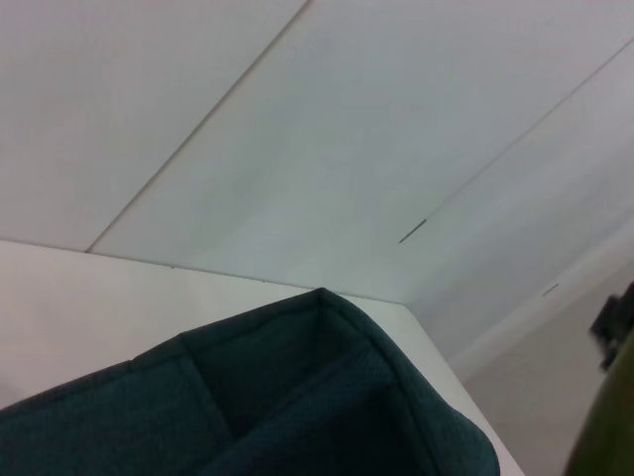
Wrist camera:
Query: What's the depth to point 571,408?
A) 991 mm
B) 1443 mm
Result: B) 1443 mm
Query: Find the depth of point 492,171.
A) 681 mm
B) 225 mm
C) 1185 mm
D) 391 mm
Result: A) 681 mm
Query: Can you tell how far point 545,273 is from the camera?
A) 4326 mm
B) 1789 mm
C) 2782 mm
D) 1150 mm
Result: D) 1150 mm
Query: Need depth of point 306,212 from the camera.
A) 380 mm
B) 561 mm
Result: B) 561 mm
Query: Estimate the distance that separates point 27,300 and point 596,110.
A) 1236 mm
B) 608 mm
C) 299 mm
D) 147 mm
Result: B) 608 mm
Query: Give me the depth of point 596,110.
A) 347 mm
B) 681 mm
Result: B) 681 mm
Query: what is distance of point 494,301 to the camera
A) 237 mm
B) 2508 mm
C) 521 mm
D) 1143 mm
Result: D) 1143 mm
